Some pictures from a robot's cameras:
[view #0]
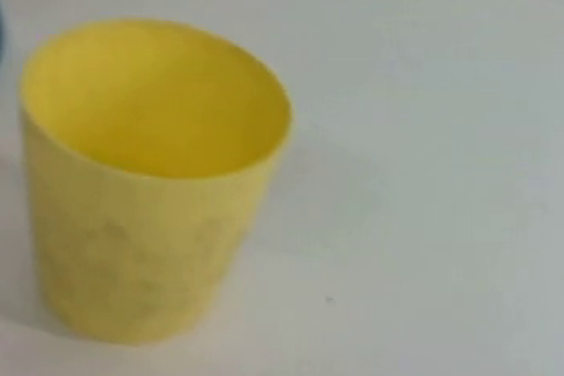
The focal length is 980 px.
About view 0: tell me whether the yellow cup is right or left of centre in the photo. Left.
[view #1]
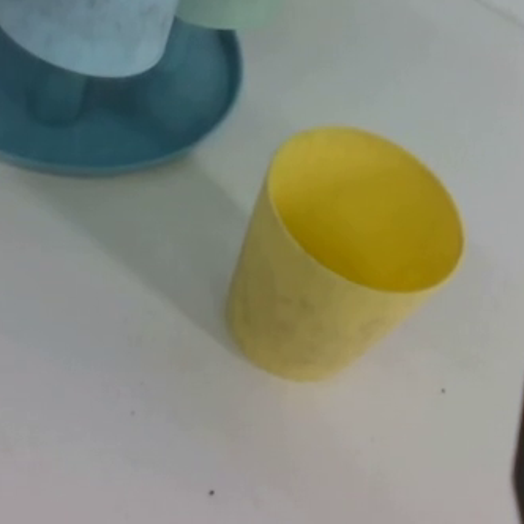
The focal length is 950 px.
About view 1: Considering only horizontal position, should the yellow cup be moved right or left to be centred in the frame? Left.
